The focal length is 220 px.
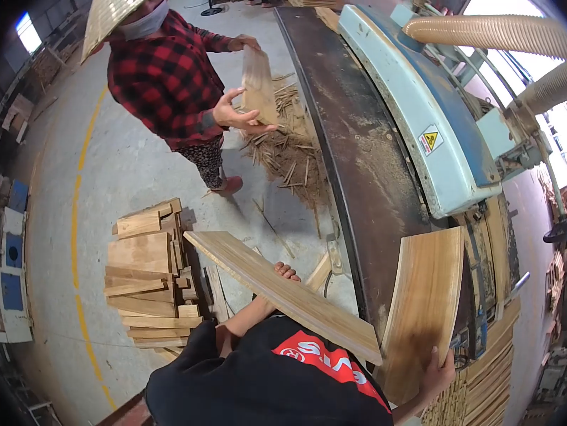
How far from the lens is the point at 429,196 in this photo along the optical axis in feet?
1.955

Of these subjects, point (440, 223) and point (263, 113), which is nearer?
point (263, 113)

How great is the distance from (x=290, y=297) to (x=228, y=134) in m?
1.559

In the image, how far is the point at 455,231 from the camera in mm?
424

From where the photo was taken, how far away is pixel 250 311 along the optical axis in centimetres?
45.3

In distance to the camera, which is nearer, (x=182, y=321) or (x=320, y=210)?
(x=182, y=321)

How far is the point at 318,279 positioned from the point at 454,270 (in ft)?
3.410

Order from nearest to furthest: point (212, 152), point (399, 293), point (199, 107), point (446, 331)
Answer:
point (446, 331) < point (399, 293) < point (199, 107) < point (212, 152)

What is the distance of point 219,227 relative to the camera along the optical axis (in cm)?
149.2

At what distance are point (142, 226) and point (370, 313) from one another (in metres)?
1.283

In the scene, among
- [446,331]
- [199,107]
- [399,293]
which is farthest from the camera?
[199,107]

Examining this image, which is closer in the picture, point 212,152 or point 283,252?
point 212,152

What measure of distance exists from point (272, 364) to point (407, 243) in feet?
1.798

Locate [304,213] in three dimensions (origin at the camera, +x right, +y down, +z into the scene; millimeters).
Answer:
(146, 5, 1544)

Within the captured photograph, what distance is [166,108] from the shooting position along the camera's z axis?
0.508m

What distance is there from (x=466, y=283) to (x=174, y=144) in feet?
4.155

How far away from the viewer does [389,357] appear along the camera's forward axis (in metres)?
0.468

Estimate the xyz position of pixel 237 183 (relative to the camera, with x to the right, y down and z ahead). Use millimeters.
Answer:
(-334, -214, 1567)

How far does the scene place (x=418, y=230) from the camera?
0.627 m

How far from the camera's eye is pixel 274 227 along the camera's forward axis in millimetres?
1527

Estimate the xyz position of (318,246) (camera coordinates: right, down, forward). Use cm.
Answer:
(24.0, 23.4, 149.5)

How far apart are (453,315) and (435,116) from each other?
1.831ft

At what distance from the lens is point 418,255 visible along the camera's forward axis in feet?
1.721
